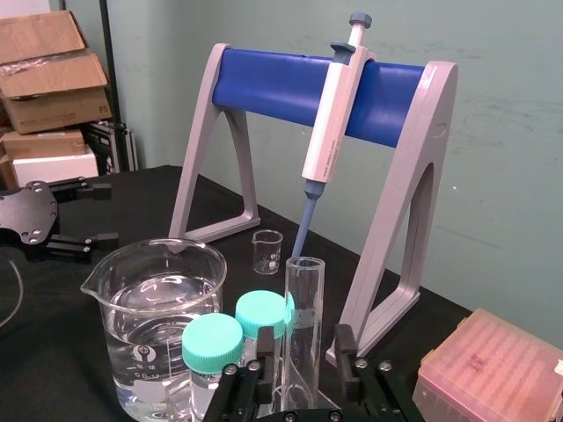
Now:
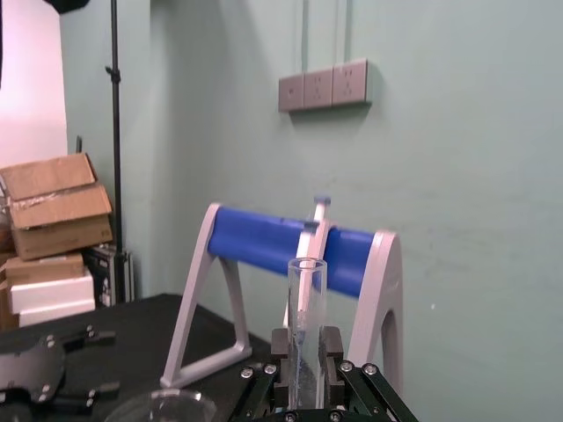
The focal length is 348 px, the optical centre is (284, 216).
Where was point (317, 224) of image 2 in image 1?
[351, 51]
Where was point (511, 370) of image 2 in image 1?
[526, 253]
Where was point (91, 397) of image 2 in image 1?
[88, 244]
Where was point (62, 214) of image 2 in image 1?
[53, 84]
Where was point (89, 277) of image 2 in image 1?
[91, 154]
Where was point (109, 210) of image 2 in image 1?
[105, 82]
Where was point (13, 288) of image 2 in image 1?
[15, 162]
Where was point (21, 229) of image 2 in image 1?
[11, 99]
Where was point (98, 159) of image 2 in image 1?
[86, 23]
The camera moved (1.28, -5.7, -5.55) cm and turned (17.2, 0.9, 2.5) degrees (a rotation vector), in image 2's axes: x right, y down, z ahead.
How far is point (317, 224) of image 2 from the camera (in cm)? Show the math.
Match in image 1: (351, 51)
Lens distortion: small
Without the rotation = (351, 51) rotated by (-17.2, -0.9, -2.5) degrees = (335, 164)
Parallax in y = 164 - 224 = -60 px
Pixels from centre = 164 - 216 = -52 px
Depth = (focal length · move down - pixels from centre · move ahead) / parallax = (348 · (-5.7) - (-52) · (-5.55)) / (-60) = (-1983.6 - 288.6) / (-60) = -2272.2 / (-60) = 37.9 cm
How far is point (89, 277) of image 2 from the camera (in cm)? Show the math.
Match in image 1: (91, 154)
Lens distortion: small
Without the rotation = (91, 154) rotated by (-17.2, -0.9, -2.5) degrees = (84, 268)
Parallax in y = 268 - 277 = -9 px, too small to triangulate
Depth ≈ 164.8 cm
